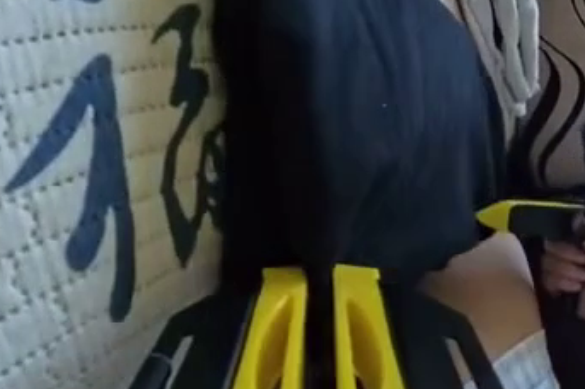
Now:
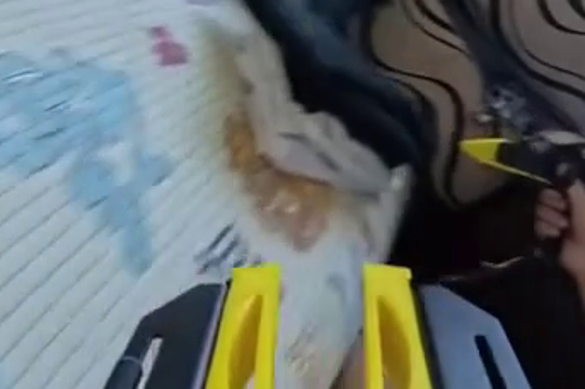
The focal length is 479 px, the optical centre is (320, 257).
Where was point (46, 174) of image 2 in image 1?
out of view
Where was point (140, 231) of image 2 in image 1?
out of view
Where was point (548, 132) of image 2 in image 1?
out of view
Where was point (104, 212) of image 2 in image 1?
out of view
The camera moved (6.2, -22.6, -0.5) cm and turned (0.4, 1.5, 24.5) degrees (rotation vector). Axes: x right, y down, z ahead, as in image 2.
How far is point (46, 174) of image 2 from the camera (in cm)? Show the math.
In image 1: out of view, so can't triangulate
Depth: about 26.8 cm
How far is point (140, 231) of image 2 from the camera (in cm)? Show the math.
In image 1: out of view, so can't triangulate
Depth: about 32.2 cm
